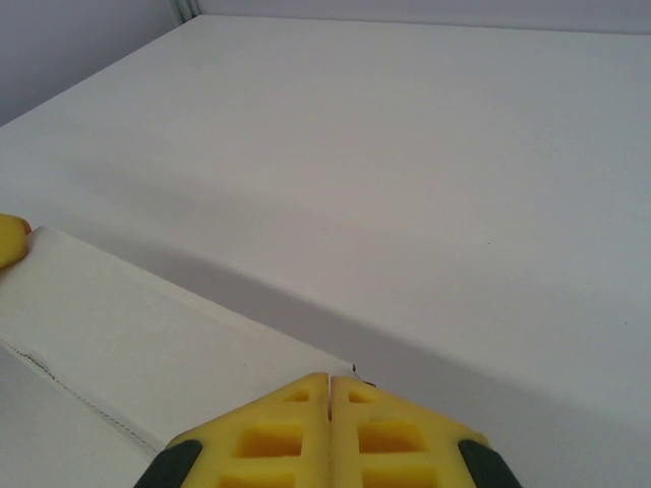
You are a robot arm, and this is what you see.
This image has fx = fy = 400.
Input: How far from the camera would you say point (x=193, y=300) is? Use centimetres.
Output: Point (x=193, y=300) appears at a camera distance of 11.5cm.
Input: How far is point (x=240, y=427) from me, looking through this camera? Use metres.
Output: The z-distance from the camera to point (x=240, y=427) is 0.069m.
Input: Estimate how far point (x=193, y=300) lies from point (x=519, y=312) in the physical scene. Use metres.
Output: A straight line from point (x=519, y=312) to point (x=193, y=300) would be 0.162m long.
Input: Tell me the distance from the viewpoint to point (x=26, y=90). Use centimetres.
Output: Point (x=26, y=90) appears at a camera distance of 54.8cm.
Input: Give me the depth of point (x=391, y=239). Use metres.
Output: The distance between the lens and point (x=391, y=239) is 0.249m.
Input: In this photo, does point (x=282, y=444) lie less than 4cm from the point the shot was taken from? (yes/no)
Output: No.
